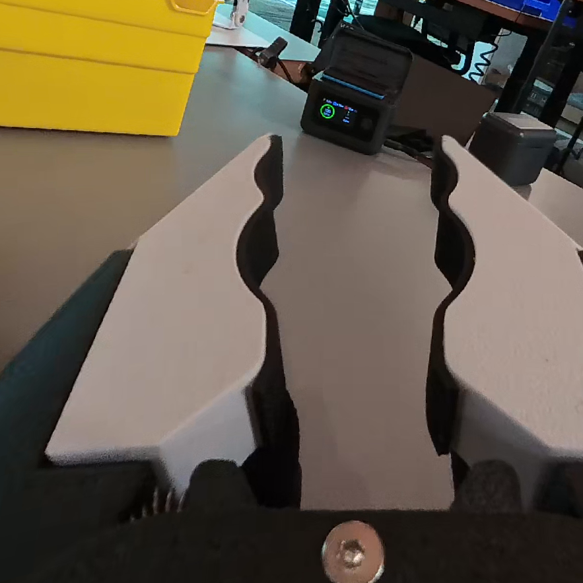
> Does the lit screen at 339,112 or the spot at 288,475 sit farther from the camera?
The lit screen at 339,112
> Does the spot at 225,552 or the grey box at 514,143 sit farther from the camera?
The grey box at 514,143
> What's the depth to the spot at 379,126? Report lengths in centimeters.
About 43.0 cm
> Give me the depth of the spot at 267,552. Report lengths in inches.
About 2.2 in
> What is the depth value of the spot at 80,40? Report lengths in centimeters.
About 30.6 cm
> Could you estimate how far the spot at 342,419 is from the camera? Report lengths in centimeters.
About 22.3 cm
